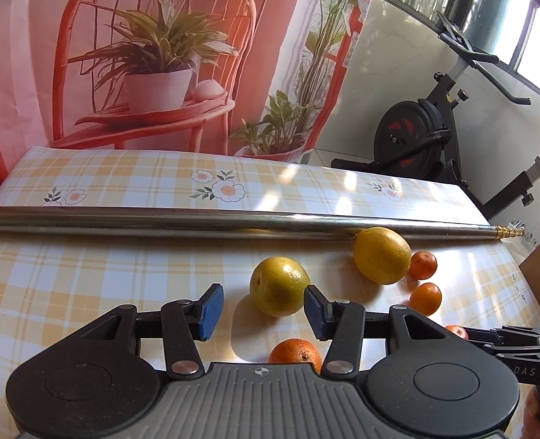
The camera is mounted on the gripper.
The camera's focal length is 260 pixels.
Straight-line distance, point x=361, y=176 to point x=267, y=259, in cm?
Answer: I get 29.5 cm.
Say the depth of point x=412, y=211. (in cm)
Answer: I'd estimate 38.4 cm.
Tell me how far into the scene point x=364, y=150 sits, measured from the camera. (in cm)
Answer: I'd estimate 151.4 cm.
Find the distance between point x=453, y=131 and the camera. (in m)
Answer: 0.894 m.
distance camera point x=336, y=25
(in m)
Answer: 0.623 m, roughly.
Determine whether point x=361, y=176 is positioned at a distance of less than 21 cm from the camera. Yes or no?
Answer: No.
